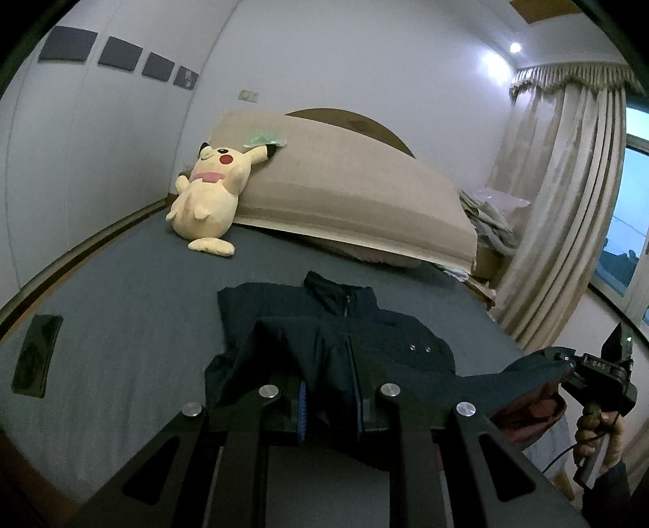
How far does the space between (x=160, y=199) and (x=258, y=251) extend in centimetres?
143.0

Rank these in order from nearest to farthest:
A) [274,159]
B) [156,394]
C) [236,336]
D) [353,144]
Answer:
[156,394] → [236,336] → [274,159] → [353,144]

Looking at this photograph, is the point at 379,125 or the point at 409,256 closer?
the point at 409,256

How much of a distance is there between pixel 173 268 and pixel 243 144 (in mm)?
469

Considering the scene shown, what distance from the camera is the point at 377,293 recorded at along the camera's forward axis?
27.58 inches

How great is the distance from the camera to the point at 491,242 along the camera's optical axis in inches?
54.89

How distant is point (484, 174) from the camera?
1.717 m

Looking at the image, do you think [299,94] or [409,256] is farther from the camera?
[299,94]

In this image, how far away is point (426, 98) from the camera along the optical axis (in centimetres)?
142.0

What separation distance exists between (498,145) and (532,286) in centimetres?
134.8

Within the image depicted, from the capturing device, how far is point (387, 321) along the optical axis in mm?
529

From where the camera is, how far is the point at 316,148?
2.536ft

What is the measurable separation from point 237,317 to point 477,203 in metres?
1.746

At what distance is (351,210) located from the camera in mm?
760

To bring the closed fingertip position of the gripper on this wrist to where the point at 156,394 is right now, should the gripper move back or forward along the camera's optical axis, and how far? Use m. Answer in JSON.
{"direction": "forward", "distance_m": 0.096}

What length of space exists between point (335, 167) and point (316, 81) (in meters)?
1.155

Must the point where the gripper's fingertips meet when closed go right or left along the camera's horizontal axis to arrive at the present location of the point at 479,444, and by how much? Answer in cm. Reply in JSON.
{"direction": "right", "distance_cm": 4.7}

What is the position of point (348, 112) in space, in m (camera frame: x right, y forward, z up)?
(0.161, 1.465, 1.153)

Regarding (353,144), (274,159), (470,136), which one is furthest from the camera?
(470,136)

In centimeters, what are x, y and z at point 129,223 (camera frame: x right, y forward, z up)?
(-120.6, 116.0, 33.5)

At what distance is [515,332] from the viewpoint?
3.709 feet

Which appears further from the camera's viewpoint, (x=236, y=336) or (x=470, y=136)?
(x=470, y=136)

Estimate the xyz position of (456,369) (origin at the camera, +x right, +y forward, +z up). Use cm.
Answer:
(30.9, 50.1, -21.6)

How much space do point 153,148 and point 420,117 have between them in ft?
6.137

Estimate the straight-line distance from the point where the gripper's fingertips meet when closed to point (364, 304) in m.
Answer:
0.423

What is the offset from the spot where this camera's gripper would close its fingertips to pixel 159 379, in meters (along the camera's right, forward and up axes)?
(-0.211, 0.116, -0.094)

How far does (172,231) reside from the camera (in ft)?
1.863
